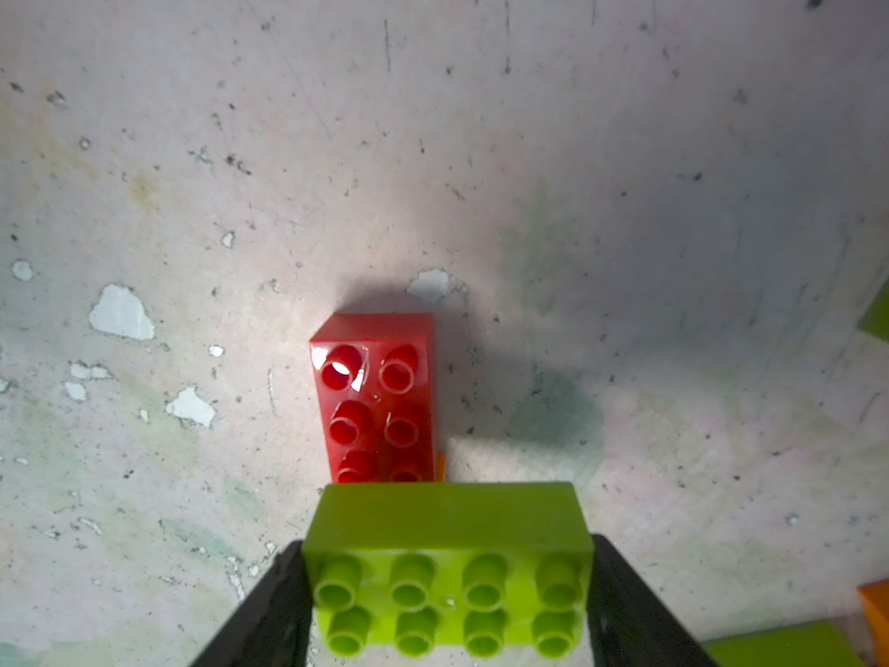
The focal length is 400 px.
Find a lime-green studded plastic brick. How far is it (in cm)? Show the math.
Pixel: (434, 563)
Endpoints: (308, 570), (590, 570)
Size in the image = 590 - 308 = 282 px
Physical size ≈ 5.7 cm
Depth = focal length · physical size / size in the image = 400 · 5.7 / 282 = 8.1 cm
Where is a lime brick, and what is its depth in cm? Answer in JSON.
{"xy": [812, 645], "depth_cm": 14.9}
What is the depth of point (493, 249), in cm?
11.5
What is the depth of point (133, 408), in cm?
14.3
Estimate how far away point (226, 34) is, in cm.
10.2
